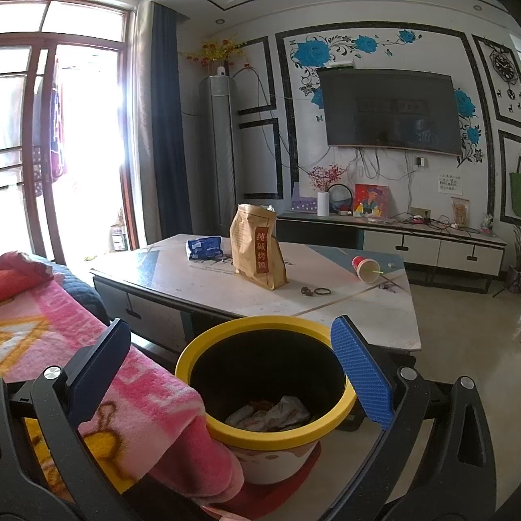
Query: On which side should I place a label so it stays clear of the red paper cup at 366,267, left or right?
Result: Left
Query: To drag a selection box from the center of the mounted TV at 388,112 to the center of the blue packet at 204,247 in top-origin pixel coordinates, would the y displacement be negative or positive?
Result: Positive
